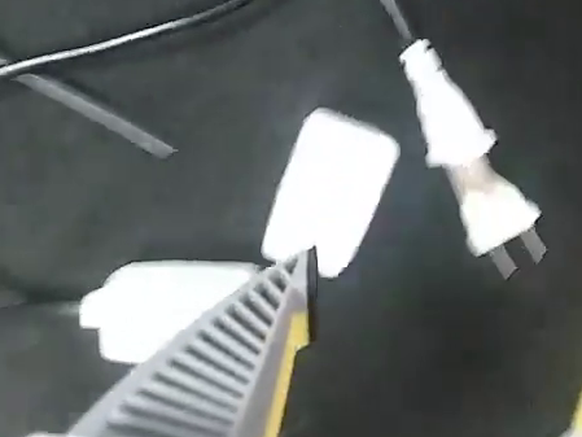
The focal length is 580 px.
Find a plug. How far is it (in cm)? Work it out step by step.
Location: (495, 213)
Edge pixels: (412, 45), (510, 241)
Apparent size = √((510 − 412)² + (241 − 45)²) = 219 px
Physical size ≈ 8.2 cm
Distance from the camera = focal length × physical size / apparent size = 580 × 8.2 / 219 = 21.7 cm
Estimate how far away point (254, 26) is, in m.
0.20
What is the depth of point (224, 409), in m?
0.09
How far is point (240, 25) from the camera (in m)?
0.20
